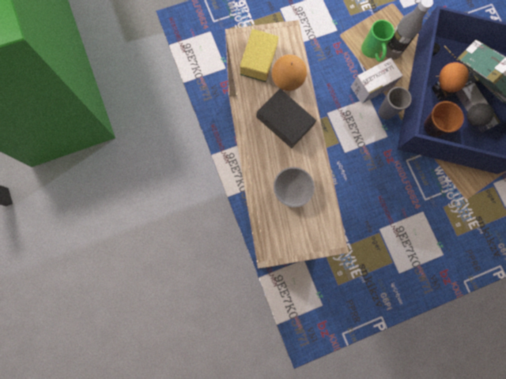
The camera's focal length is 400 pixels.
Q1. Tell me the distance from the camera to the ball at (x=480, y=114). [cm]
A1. ~111 cm

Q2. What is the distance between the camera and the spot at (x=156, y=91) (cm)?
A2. ~205 cm

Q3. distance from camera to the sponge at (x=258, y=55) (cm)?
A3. ~81 cm

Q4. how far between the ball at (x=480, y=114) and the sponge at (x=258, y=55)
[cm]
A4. ~68 cm

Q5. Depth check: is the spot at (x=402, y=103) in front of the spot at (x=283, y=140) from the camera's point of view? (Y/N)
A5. N

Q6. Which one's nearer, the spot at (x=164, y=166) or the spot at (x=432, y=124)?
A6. the spot at (x=432, y=124)

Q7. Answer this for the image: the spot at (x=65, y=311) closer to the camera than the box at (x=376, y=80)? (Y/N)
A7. N

